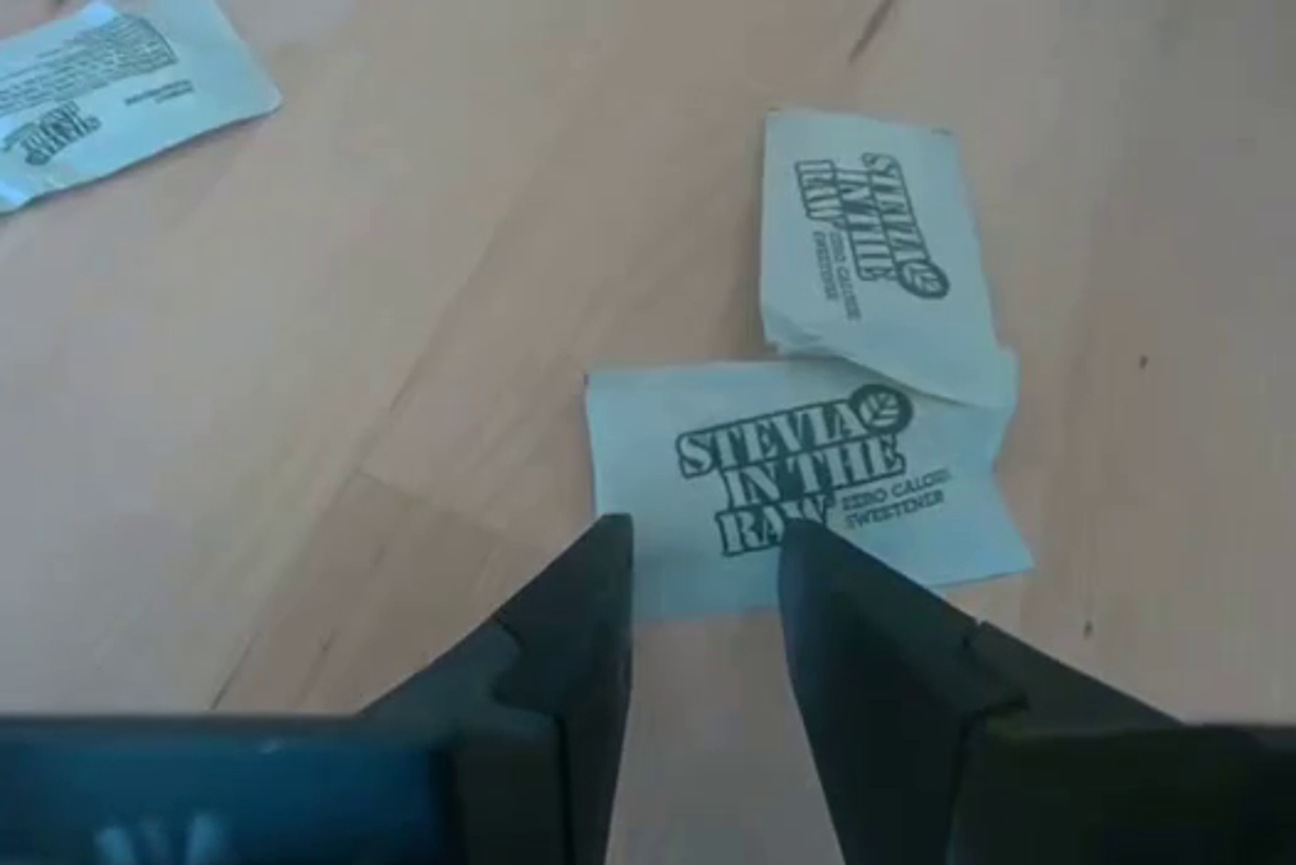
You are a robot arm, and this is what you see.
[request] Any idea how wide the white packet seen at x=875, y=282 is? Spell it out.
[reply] Four centimetres.
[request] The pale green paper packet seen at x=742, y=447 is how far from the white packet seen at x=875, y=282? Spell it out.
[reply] Three centimetres.
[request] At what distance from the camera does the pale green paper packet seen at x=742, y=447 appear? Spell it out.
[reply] Eleven centimetres.
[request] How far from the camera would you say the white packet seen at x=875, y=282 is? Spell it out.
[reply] Twelve centimetres.
